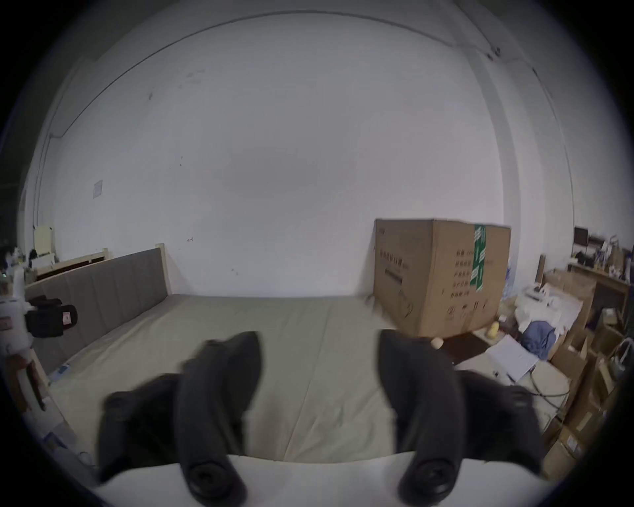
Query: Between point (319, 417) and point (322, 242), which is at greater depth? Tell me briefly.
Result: Point (322, 242), I'd say.
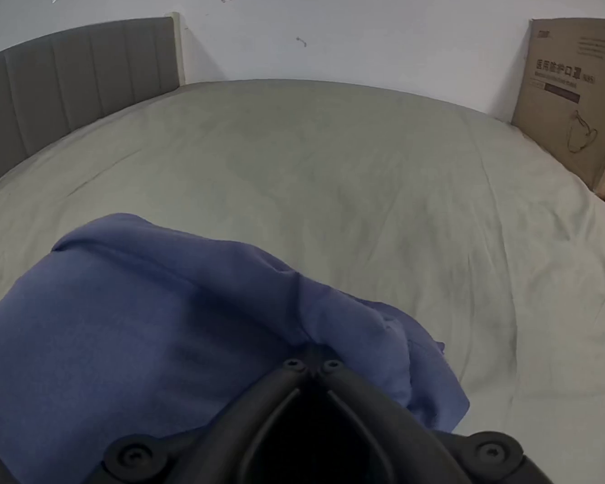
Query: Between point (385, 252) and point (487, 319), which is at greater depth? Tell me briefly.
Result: Point (385, 252), I'd say.
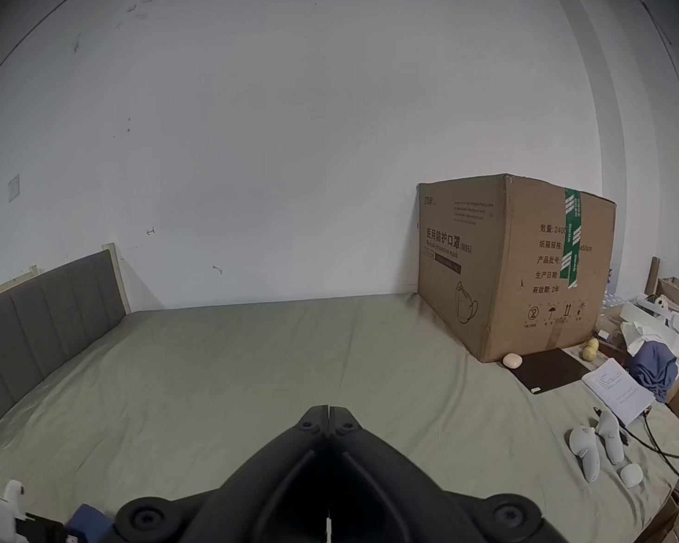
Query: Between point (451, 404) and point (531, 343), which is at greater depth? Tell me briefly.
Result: Point (531, 343), I'd say.
